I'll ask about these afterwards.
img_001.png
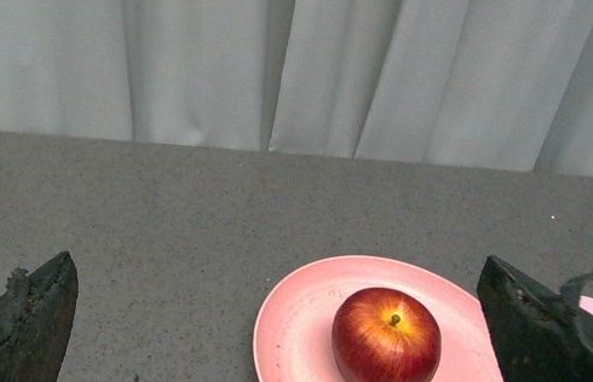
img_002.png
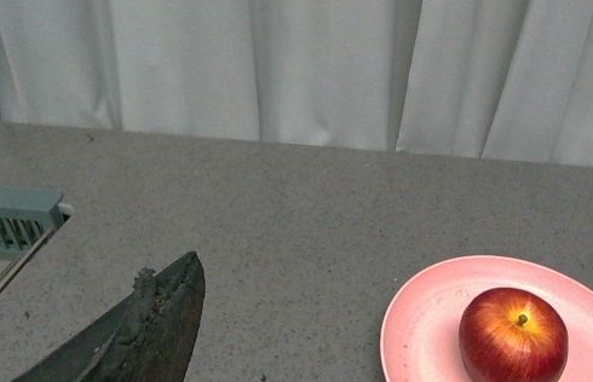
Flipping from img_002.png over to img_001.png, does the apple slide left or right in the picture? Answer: left
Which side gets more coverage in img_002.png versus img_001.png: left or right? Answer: left
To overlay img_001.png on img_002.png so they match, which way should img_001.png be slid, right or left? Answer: right
